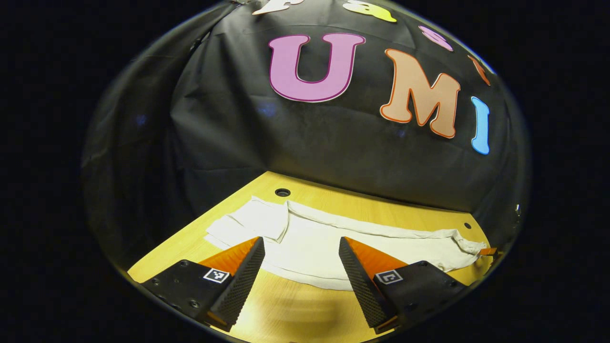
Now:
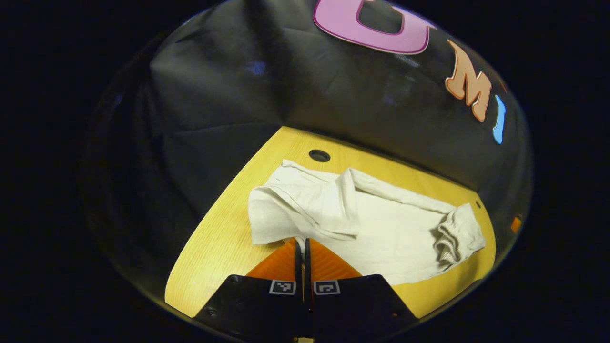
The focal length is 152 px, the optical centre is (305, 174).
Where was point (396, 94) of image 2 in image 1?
[336, 137]
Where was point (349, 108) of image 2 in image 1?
[304, 155]
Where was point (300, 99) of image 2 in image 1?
[271, 150]
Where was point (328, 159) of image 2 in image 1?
[288, 195]
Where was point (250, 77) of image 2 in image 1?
[238, 135]
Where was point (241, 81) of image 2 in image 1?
[233, 138]
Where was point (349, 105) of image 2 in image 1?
[303, 153]
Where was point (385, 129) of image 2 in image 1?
[337, 168]
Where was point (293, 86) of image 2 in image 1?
[265, 141]
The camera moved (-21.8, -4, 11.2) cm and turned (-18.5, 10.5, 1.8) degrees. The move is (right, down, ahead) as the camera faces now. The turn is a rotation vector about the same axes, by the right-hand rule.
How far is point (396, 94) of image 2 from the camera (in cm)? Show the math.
Same point in image 1: (336, 137)
Lens distortion: too large to triangulate
Estimated depth: about 28.5 cm
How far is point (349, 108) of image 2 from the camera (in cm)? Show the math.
Same point in image 1: (304, 155)
Lens distortion: too large to triangulate
Estimated depth: about 35.9 cm
